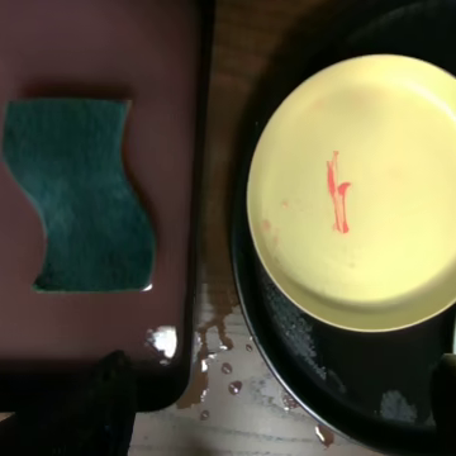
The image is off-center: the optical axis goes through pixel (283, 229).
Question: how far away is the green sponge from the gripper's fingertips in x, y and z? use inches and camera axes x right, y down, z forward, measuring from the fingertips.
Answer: -4.9, -3.4, 5.4

